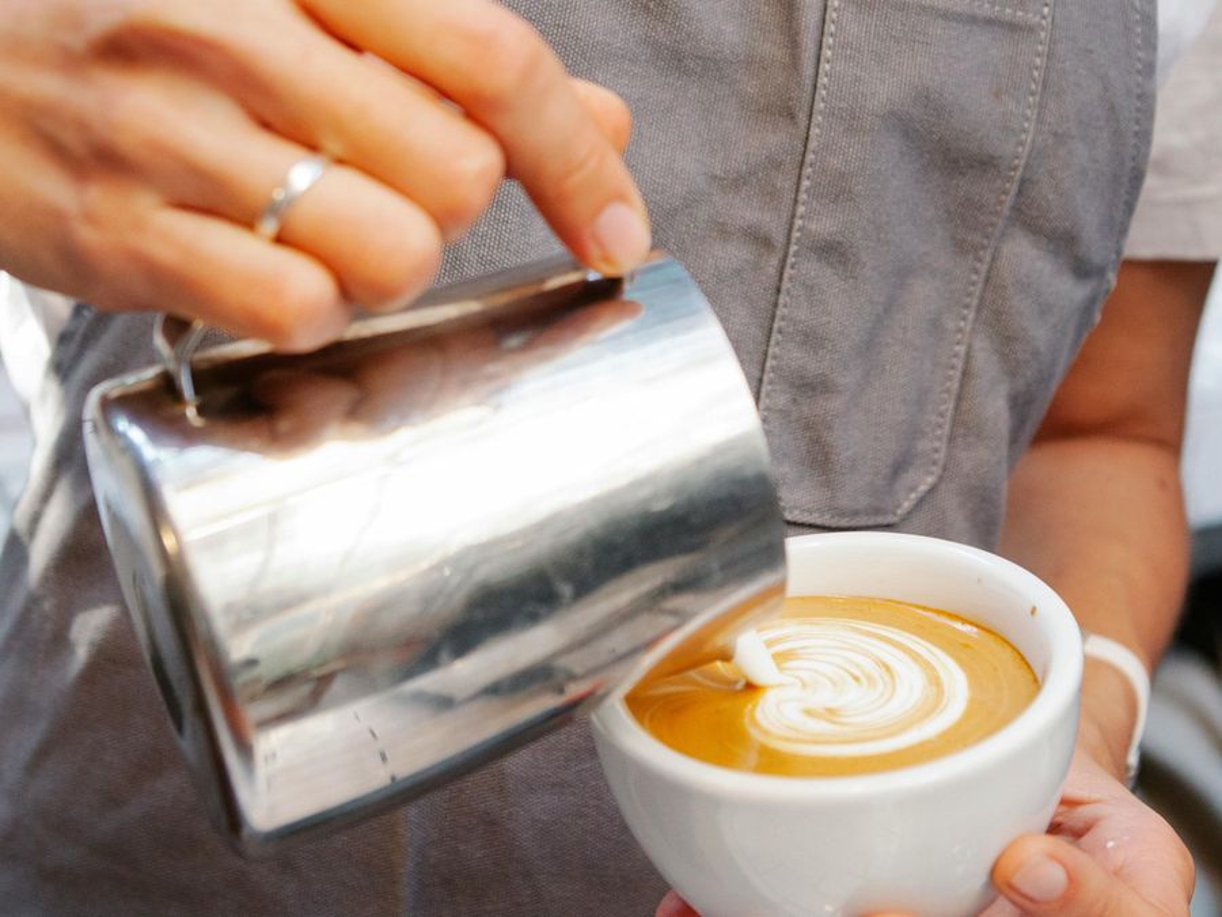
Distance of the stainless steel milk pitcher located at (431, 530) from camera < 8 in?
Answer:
No
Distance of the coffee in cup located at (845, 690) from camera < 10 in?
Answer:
No
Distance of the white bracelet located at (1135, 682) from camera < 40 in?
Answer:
Yes
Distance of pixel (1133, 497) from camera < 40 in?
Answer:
Yes
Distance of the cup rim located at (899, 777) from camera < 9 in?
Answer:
No
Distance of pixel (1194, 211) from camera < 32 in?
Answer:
Yes
